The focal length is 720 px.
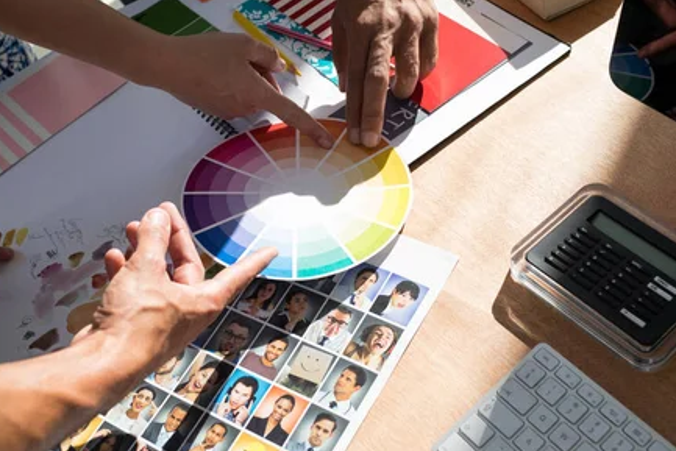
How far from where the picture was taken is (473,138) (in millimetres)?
819

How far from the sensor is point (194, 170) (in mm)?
801

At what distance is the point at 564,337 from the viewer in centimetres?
67

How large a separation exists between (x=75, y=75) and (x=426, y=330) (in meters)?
0.57

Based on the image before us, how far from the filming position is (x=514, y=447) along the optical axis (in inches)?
23.9

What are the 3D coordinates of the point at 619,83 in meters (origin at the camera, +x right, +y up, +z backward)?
(0.31, 0.16, -0.80)

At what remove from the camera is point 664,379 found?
0.64 meters

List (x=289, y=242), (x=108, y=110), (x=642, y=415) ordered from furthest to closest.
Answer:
(x=108, y=110) > (x=289, y=242) > (x=642, y=415)

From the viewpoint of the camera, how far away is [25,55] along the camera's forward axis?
106cm

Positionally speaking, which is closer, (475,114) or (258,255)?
(258,255)

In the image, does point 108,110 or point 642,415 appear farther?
point 108,110

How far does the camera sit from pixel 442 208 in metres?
0.77

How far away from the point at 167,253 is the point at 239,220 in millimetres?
81

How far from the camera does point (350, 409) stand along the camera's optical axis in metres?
0.64

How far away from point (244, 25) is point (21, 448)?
63 centimetres

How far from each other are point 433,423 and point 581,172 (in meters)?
0.32

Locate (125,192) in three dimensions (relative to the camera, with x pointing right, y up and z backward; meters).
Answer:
(-0.24, 0.04, -0.80)

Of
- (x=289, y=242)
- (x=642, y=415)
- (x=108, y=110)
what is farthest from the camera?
(x=108, y=110)

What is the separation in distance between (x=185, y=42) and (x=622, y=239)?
0.50 metres

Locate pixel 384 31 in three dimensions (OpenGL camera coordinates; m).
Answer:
(0.05, 0.22, -0.82)

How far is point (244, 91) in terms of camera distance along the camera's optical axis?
79 centimetres

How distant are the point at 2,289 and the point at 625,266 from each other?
617 mm

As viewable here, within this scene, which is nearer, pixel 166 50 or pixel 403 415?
pixel 403 415
